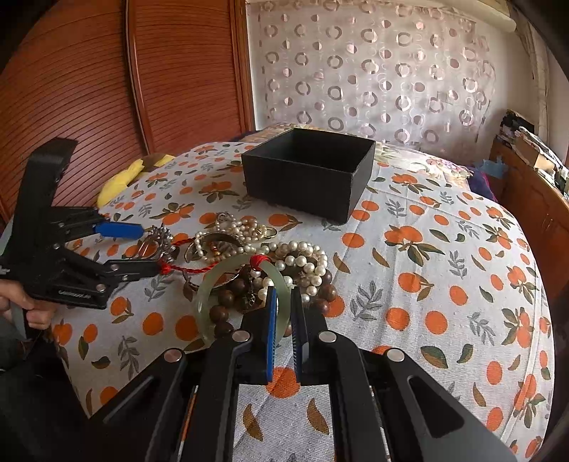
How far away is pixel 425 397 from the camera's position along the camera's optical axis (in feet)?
0.15

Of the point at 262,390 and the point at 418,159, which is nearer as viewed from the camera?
the point at 262,390

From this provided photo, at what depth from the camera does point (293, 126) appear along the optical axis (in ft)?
4.42

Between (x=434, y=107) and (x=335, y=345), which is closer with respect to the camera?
(x=335, y=345)

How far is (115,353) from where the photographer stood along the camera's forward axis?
120mm

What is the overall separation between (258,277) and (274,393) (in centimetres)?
8.2

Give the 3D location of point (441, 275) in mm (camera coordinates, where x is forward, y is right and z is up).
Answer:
(160, 145, -33)

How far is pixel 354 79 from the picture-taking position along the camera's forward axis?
1514 millimetres

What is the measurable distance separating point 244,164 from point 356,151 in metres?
0.15

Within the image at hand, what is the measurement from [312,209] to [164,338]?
0.18m

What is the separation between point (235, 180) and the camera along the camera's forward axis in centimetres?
30.7

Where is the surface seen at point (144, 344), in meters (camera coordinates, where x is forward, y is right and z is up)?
(0.130, -0.107, -0.081)

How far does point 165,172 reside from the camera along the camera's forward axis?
0.37 m

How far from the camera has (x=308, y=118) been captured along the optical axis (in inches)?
77.69

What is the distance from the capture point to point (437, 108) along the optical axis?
4.310 ft

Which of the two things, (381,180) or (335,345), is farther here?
(381,180)

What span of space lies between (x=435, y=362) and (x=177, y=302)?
20.2cm
